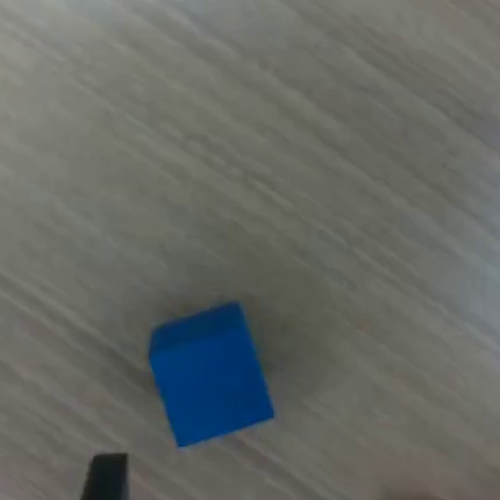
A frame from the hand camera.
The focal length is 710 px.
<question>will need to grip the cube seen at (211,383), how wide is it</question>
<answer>25 mm</answer>
